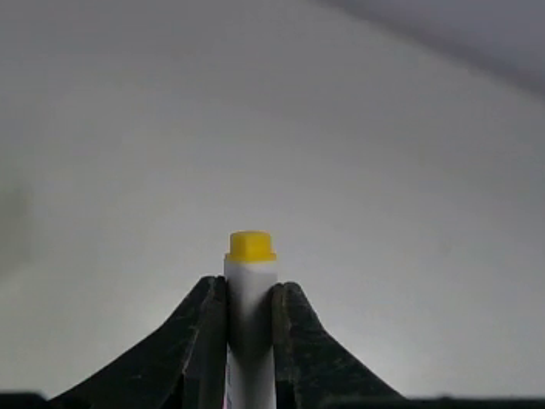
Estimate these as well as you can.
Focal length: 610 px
What's the camera's distance to the spot at pixel 417,11? Use inches. Return JSON.
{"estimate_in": 21.5}
What's the camera's distance to the spot at pixel 295,45? Use inches. Return JSON.
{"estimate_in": 20.4}
What's the camera's distance to the spot at pixel 27,13? Use inches. Return JSON.
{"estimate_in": 17.4}
What's the camera's distance to the spot at pixel 485,337? Use inches. Return JSON.
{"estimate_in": 18.5}
What's the camera's distance to the spot at pixel 178,96? Use inches. Return JSON.
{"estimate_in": 18.1}
What's the camera's distance to the spot at pixel 533,270? Use inches. Return JSON.
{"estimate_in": 20.2}
Given 35 inches, is the spot at pixel 54,116 nearer the camera than that? Return JSON.
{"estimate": true}
